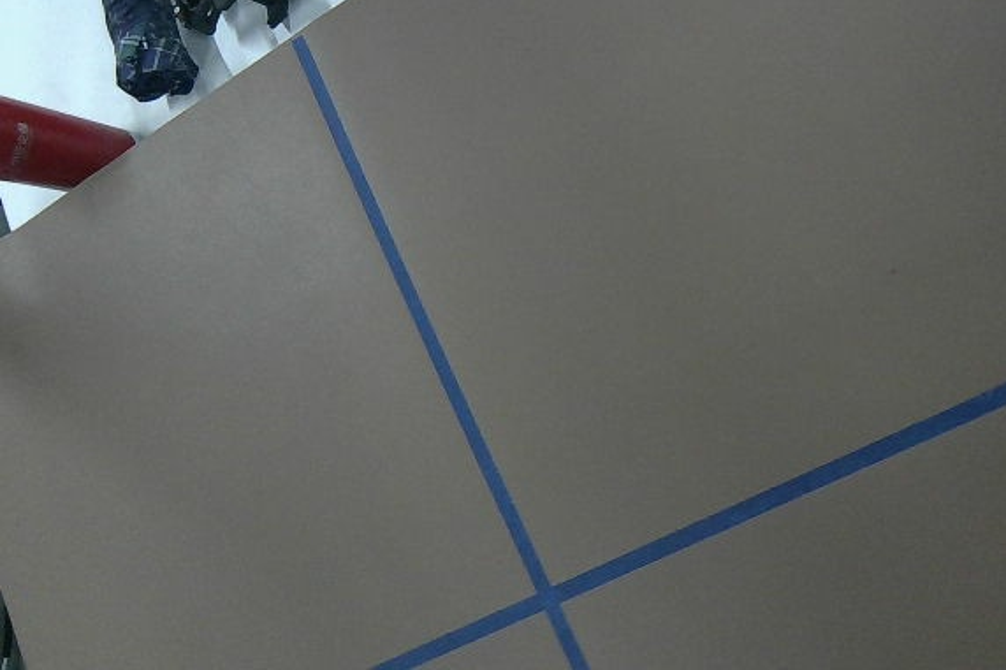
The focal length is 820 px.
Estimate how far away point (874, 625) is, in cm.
42.1
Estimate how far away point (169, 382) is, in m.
0.567
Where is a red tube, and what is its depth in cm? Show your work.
Position in the image: (53, 150)
Edge pixels: (49, 187), (68, 117)
Size in pixels = √((68 − 49)² + (187 − 117)²) = 73 px
True size ≈ 5.7 cm
Distance = focal length × true size ÷ size in pixels = 820 × 5.7 ÷ 73 = 64.0 cm
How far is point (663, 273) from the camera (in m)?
0.469
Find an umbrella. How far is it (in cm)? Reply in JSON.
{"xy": [159, 67], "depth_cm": 65.9}
